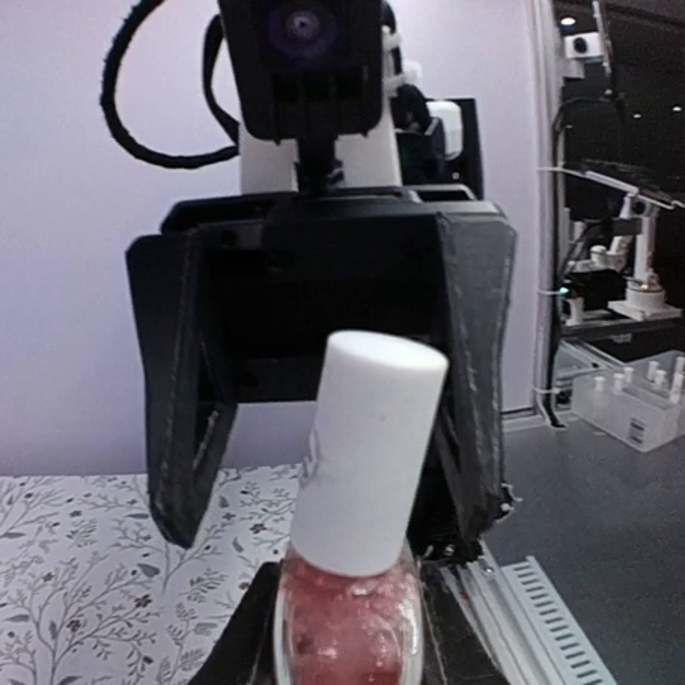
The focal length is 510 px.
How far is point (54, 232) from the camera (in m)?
0.631
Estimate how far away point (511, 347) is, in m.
0.757
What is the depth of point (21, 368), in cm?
67.0
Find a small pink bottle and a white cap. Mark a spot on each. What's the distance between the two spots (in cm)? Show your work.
Small pink bottle: at (348, 636), depth ~ 6.0 cm
White cap: at (378, 395), depth ~ 6.2 cm
Difference in the image plane ~ 3.3 cm
Depth difference = 6.2 - 6.0 = 0.2 cm
Straight-line distance = sqrt(difference in the image plane**2 + depth difference**2) = sqrt(3.3**2 + 0.2**2) = 3.3 cm
